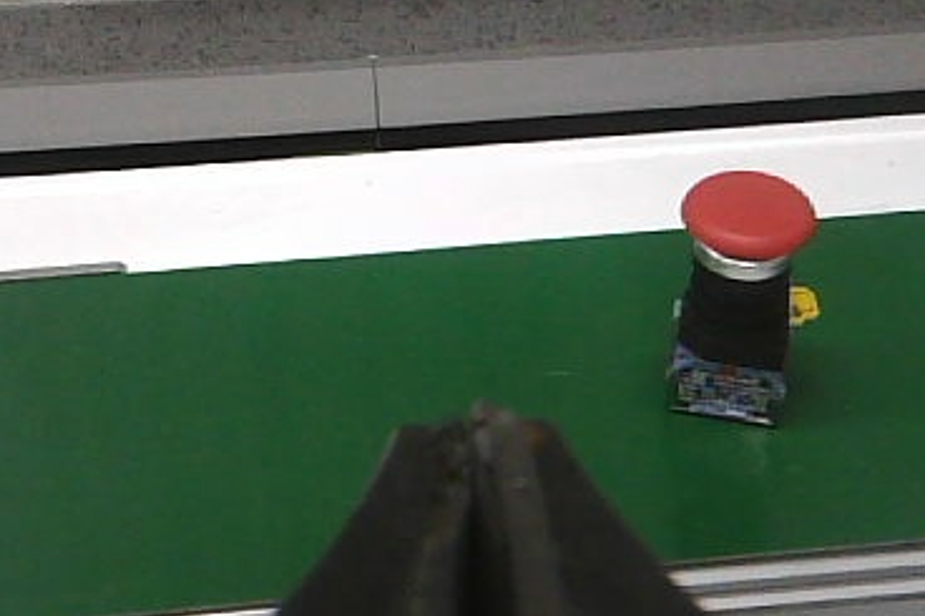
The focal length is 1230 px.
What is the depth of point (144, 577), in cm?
35.0
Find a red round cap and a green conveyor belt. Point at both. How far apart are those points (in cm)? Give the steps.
Red round cap: at (745, 214), depth ≈ 36.7 cm
Green conveyor belt: at (86, 451), depth ≈ 38.8 cm
Gap in the image plane ≈ 21.4 cm
Depth gap = 38.8 - 36.7 = 2.1 cm
Straight-line distance = √(gap in the image plane² + depth gap²) = √(21.4² + 2.1²) = 21.5 cm
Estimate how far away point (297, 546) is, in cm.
35.8
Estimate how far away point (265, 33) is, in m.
0.59
